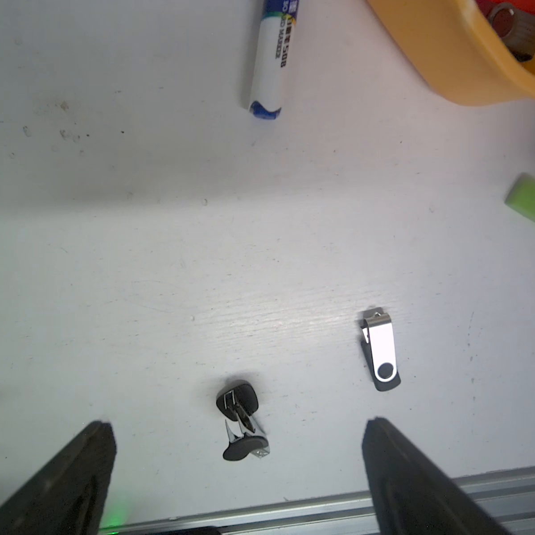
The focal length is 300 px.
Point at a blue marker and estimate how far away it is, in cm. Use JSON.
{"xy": [265, 69], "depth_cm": 16.9}
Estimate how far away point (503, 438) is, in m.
0.250
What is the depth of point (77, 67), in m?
0.172
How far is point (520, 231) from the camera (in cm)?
20.7
